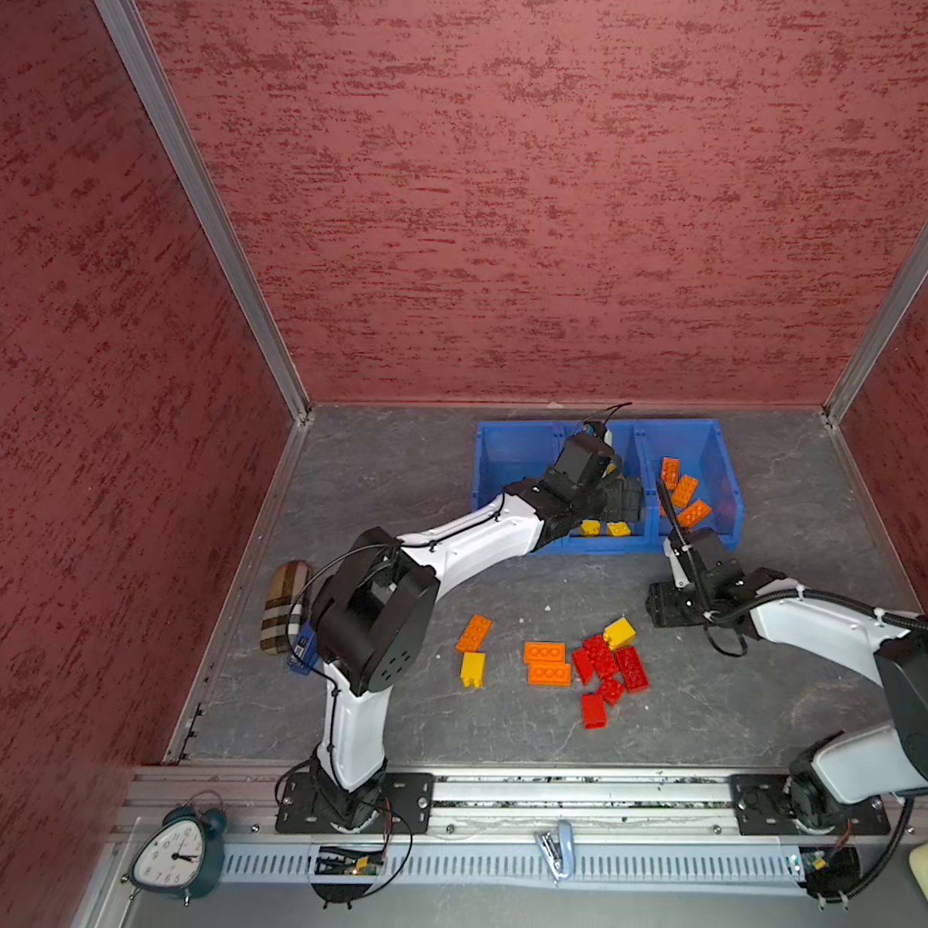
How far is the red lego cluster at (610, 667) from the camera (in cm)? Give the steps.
Real size ≈ 9.7 cm
Opposite edges: (582, 681), (638, 653)
Size in the image = √((638 - 582)² + (681 - 653)²) = 63 px
Focal length ≈ 560 px
Depth = focal length × real size / size in the image = 560 × 9.7 / 63 = 86.2 cm
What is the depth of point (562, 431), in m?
1.05
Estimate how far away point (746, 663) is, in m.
0.89
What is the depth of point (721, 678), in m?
0.87
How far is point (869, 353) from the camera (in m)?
1.13
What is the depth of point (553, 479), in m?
0.73
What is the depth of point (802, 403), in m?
1.27
